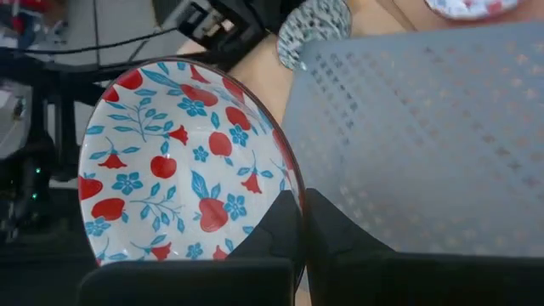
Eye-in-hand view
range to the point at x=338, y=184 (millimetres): 233
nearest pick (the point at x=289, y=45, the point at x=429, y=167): point at x=429, y=167
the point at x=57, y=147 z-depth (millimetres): 630
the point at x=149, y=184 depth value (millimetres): 157
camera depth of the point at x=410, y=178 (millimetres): 203
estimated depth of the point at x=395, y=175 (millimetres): 209
